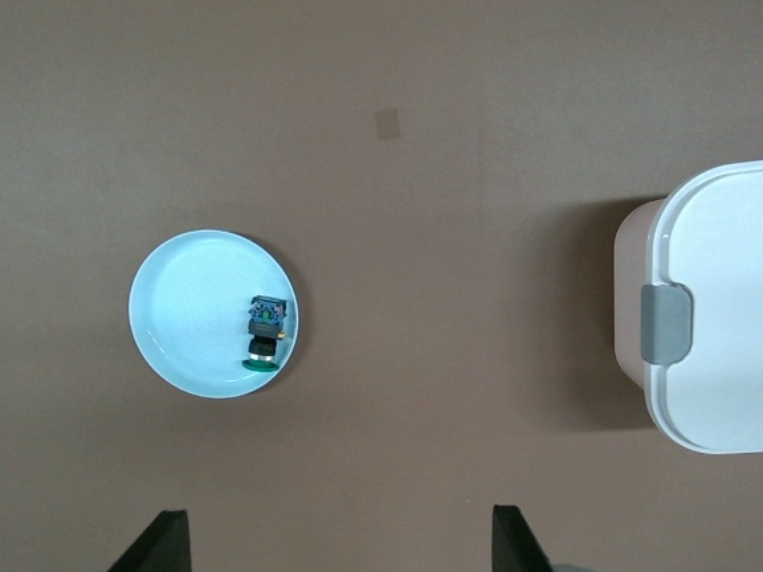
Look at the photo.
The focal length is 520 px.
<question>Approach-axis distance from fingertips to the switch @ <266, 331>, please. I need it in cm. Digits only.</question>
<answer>37.6</answer>
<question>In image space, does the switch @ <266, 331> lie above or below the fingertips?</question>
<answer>above</answer>
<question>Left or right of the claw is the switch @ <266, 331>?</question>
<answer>left</answer>
